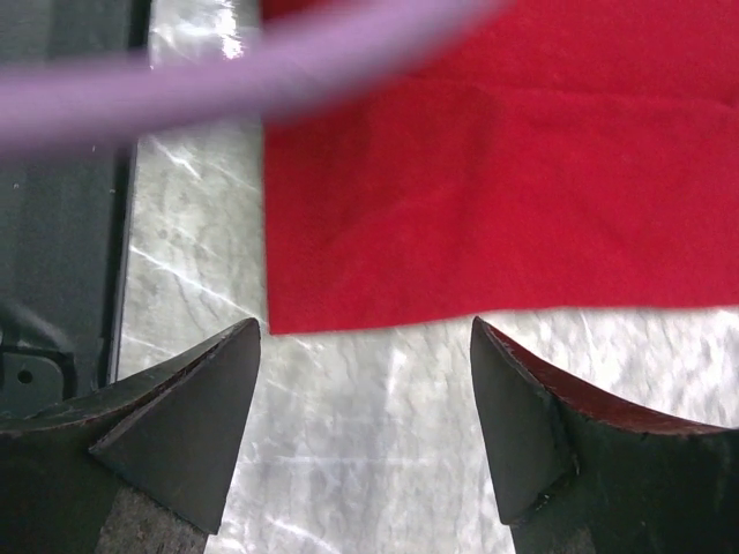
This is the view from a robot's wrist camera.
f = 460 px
What is the distance between the surface at (x=230, y=504) and the surface at (x=169, y=343), measured point to point? Round it. 9 cm
I'd like the distance from the camera to the surface at (x=201, y=472). Round it. 10 cm
Distance of the surface at (x=201, y=472) relative to the surface at (x=328, y=353)? Round it. 12 cm
Camera distance of the surface at (x=328, y=353)? Round it. 22 cm
Please report the distance between the lens and the surface at (x=169, y=343). Round it. 21 cm
Let me know whether the surface at (x=215, y=344) is farther from the camera than 20 cm. No
